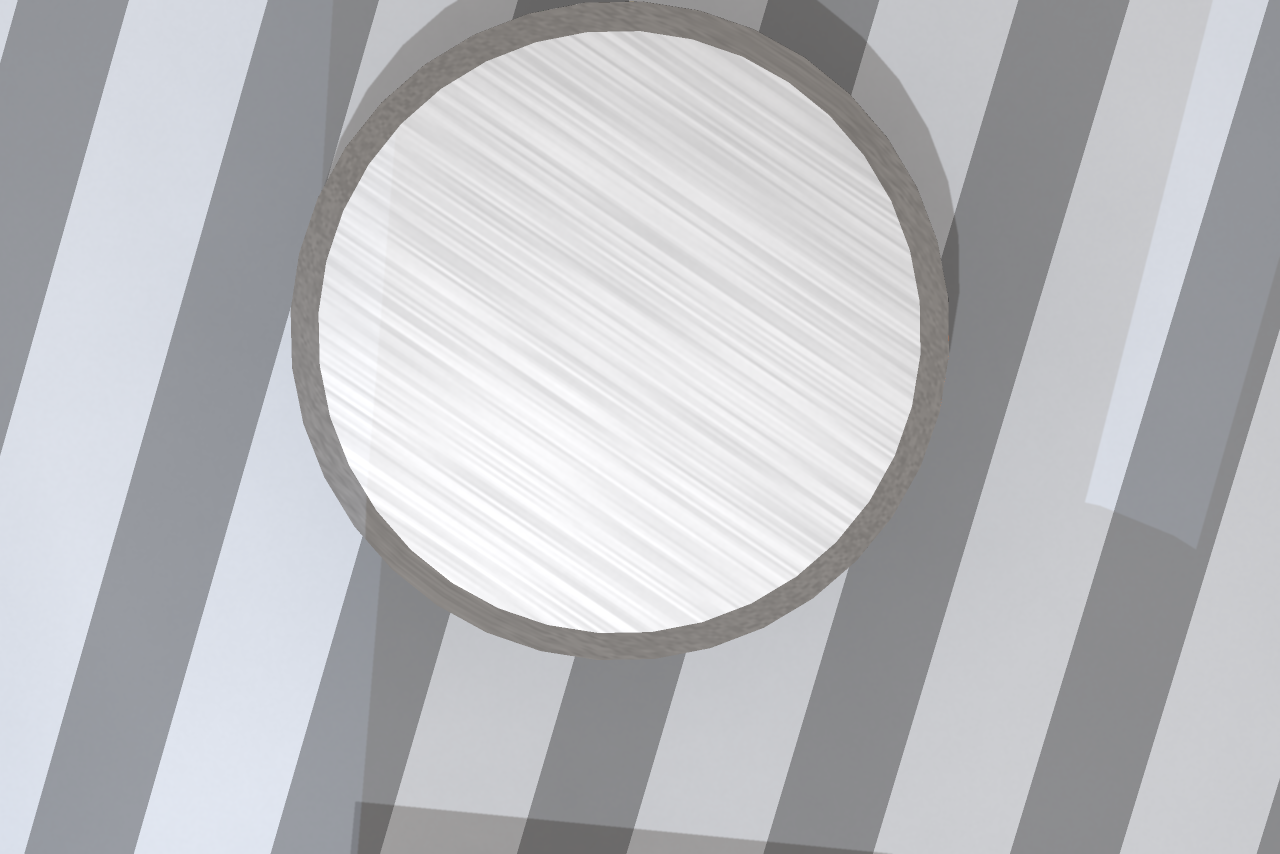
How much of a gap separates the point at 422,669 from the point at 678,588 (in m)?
0.05

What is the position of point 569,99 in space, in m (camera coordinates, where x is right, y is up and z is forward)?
(-0.009, 0.042, 0.414)

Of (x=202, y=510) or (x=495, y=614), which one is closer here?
(x=495, y=614)

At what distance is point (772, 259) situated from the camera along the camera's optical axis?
16.35 inches

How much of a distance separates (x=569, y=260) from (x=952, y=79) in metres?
0.07

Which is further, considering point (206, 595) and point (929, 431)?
point (206, 595)

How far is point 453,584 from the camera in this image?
41.8cm

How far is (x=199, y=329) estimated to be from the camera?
0.45 meters

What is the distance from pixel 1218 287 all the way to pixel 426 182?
0.372 feet

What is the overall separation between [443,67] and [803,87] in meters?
0.05

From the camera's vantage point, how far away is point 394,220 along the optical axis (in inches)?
16.35

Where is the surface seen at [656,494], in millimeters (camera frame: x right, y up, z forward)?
(2, -9, 417)

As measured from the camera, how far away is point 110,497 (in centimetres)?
45.3

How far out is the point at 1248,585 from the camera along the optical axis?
453mm

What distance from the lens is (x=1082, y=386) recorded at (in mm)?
451

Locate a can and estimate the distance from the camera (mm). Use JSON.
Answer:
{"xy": [619, 330], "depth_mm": 416}

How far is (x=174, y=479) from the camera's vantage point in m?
0.45
